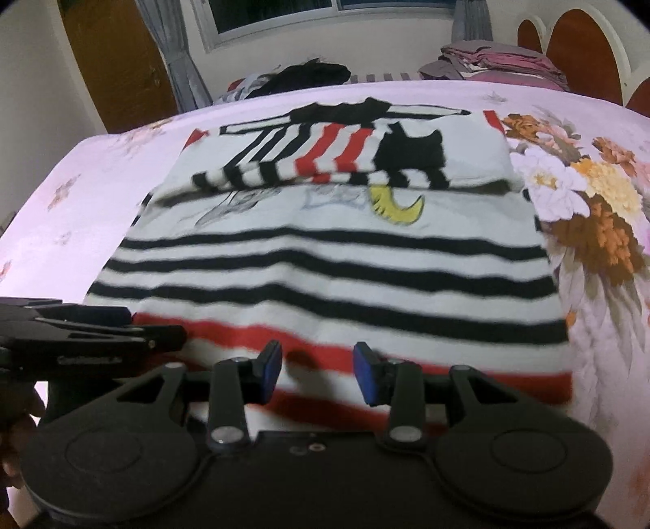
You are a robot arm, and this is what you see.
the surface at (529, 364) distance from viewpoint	14.3 cm.
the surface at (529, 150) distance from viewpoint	28.8 cm.
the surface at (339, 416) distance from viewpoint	15.4 cm.
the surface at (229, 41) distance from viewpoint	145.4 cm.
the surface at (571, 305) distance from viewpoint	16.2 cm.
